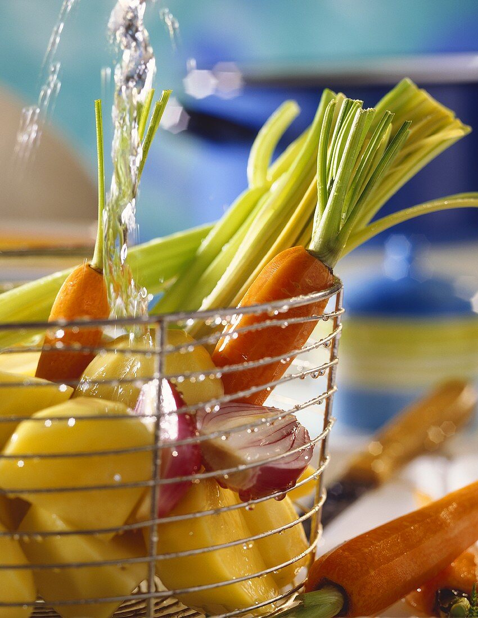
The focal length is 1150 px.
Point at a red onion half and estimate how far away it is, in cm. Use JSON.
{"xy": [171, 434], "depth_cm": 52.9}
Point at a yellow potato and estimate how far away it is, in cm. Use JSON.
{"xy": [146, 371], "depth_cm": 56.8}
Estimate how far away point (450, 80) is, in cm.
91.5
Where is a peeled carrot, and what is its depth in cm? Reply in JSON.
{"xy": [80, 301], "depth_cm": 62.4}
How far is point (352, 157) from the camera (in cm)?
60.3
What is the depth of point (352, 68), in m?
0.911
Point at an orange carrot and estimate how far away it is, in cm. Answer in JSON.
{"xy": [331, 232], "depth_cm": 60.9}
